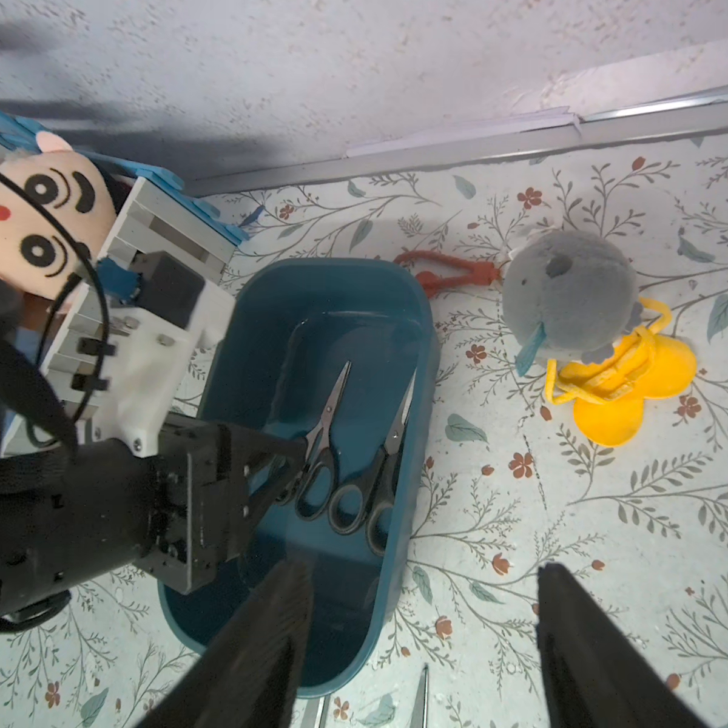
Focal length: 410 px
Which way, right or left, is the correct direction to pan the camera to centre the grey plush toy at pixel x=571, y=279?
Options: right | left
right

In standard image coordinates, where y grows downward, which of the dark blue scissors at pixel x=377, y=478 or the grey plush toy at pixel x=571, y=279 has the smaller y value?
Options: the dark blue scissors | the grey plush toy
the grey plush toy

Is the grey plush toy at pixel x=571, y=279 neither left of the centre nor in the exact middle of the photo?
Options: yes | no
yes

